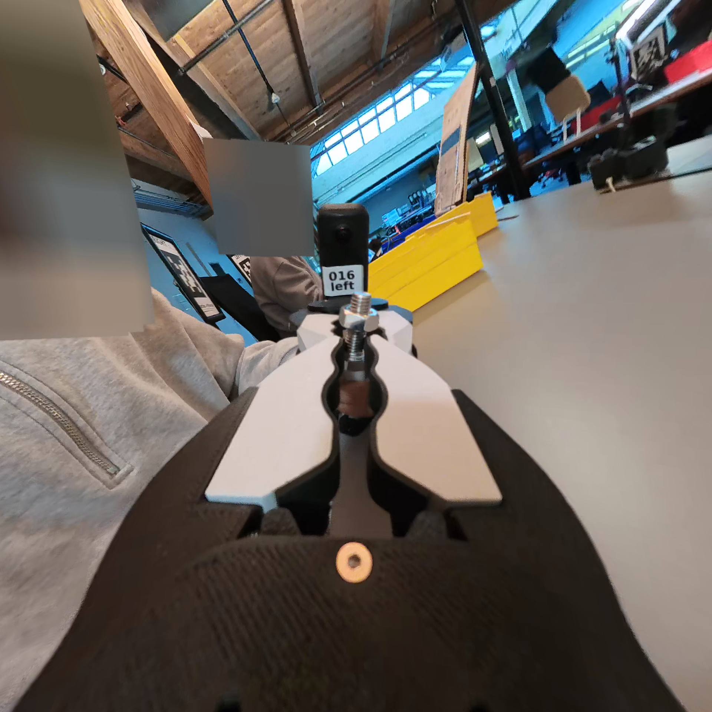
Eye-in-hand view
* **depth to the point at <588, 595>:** 51 millimetres
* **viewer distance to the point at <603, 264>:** 341 millimetres
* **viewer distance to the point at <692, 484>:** 132 millimetres
